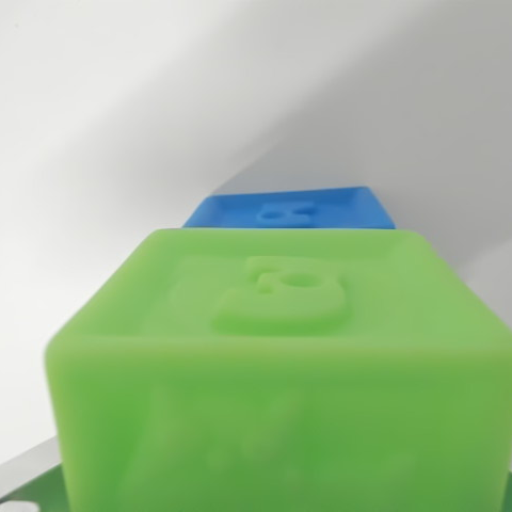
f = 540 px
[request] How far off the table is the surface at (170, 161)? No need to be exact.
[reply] 0 cm
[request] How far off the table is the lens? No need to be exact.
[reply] 17 cm
